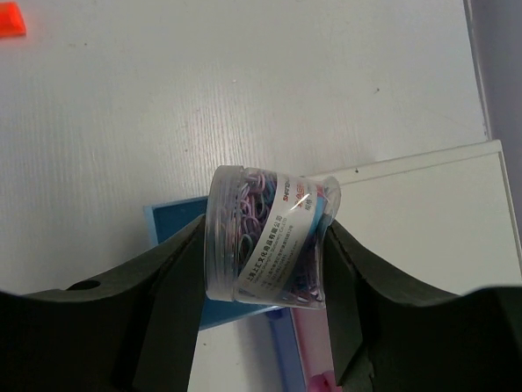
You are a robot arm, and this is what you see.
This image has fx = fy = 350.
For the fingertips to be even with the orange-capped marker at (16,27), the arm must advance 0.206 meters.
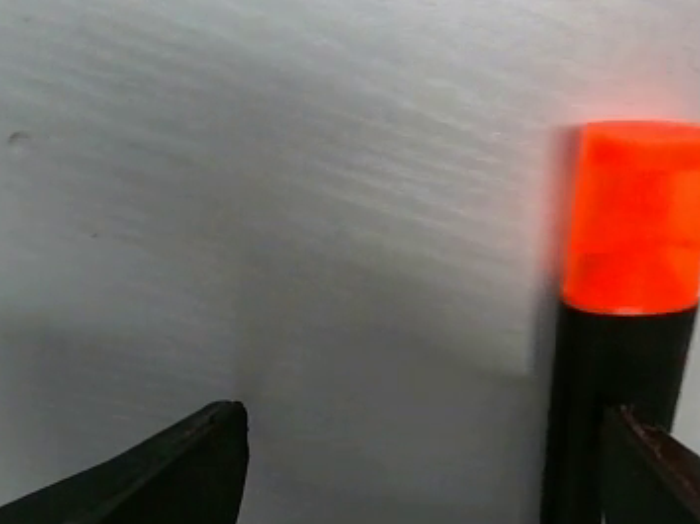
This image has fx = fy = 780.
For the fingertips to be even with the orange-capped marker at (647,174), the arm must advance 0.025 meters.
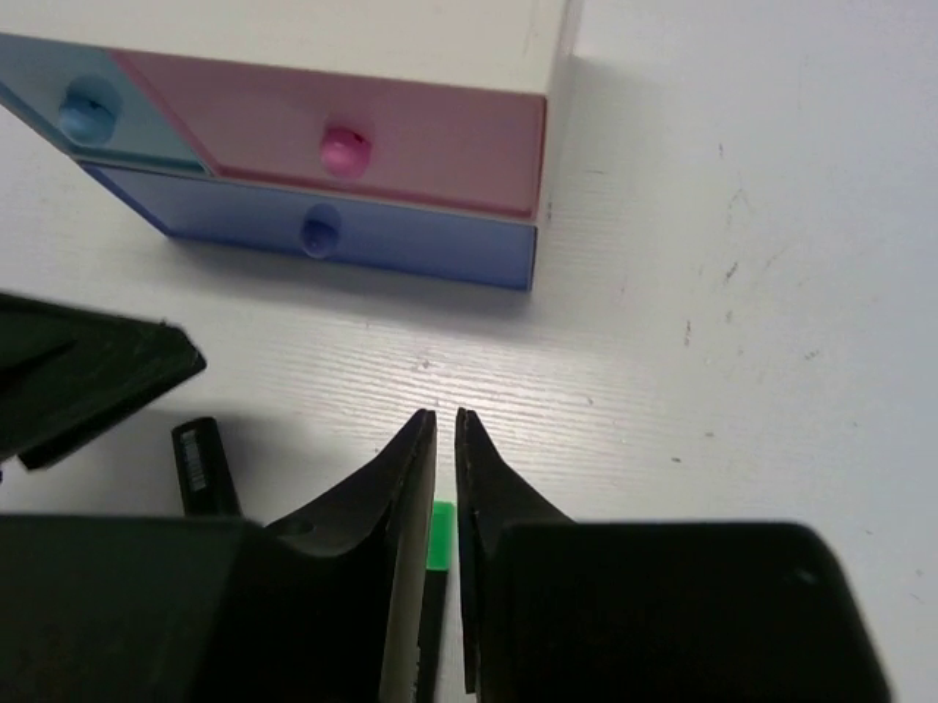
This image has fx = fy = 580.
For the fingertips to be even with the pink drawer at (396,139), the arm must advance 0.109 meters.
